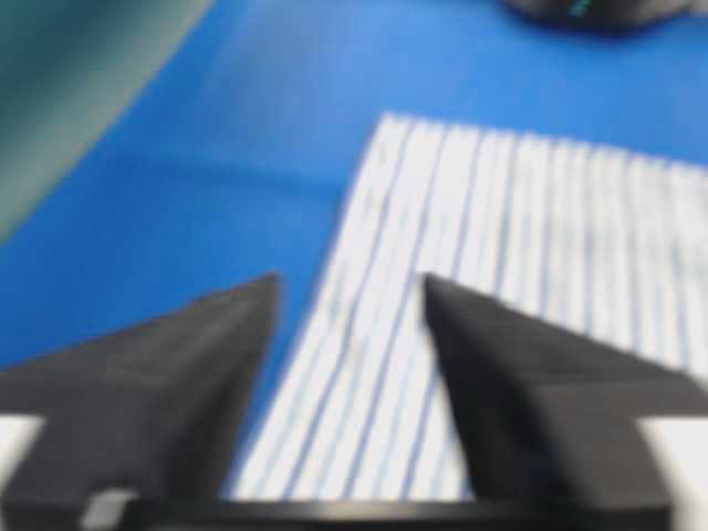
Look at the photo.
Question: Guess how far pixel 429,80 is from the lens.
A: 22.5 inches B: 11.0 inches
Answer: A

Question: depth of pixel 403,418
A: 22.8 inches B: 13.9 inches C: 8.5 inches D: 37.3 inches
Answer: B

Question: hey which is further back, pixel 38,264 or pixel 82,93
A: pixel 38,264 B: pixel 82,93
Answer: B

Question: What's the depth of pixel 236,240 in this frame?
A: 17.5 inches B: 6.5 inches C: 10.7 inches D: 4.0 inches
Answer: A

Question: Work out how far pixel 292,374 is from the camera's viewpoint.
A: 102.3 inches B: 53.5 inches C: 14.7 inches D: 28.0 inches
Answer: C

